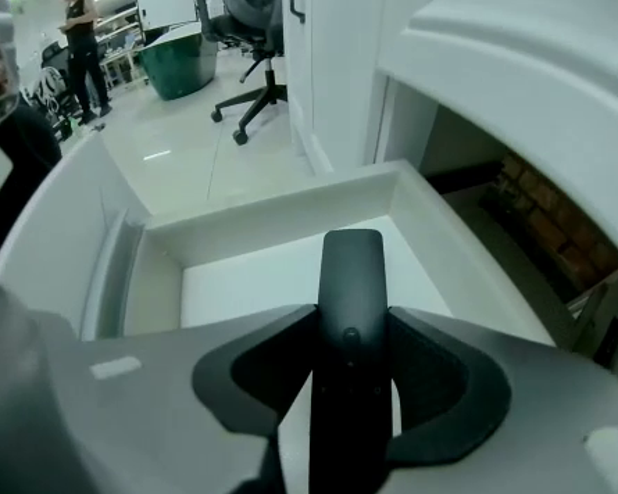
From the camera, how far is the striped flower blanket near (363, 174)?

This photo doesn't show any striped flower blanket.

